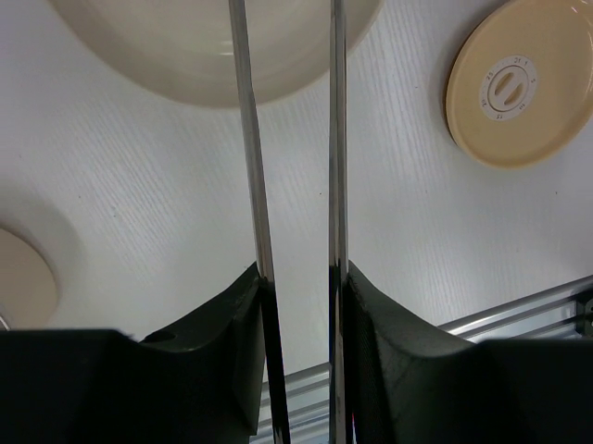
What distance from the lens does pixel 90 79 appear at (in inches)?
8.90

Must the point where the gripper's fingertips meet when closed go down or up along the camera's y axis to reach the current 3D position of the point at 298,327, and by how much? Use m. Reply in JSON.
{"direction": "down", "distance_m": 0.078}

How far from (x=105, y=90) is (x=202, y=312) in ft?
0.658

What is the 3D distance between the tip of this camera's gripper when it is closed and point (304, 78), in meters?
0.129

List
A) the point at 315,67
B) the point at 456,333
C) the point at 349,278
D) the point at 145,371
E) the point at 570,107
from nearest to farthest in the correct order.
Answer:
the point at 145,371 → the point at 349,278 → the point at 315,67 → the point at 570,107 → the point at 456,333

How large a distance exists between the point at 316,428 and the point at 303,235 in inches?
9.60

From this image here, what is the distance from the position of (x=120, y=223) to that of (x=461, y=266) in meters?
0.288

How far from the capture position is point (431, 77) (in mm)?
249

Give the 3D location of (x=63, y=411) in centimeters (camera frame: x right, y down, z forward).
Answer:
(-2.0, 1.6, 3.0)

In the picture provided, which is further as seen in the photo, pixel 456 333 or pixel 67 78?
pixel 456 333

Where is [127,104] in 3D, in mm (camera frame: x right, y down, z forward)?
(-114, -77, 235)

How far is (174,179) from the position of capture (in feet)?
0.855

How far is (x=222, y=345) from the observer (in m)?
0.067

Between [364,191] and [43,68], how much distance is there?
8.99 inches

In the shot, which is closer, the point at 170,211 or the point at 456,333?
the point at 170,211

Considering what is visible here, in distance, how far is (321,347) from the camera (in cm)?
34.9

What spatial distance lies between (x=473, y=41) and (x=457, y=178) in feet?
0.330

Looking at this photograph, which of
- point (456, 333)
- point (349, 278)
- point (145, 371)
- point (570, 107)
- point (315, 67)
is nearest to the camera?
point (145, 371)

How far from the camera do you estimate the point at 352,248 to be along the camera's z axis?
30.3 centimetres

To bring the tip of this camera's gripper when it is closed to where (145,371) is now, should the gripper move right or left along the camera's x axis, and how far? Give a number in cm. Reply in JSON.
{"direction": "left", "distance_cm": 1.8}

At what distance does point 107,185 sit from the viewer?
25.7cm

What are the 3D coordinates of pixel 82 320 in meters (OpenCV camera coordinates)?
(-0.185, 0.083, 0.304)

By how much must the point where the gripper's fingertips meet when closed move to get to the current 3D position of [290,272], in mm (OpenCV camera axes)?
(-10, 23, 157)

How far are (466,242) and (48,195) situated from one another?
1.087 feet

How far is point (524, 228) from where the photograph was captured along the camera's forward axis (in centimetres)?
31.5

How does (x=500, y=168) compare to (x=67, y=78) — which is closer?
(x=67, y=78)

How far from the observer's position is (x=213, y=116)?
0.245 m
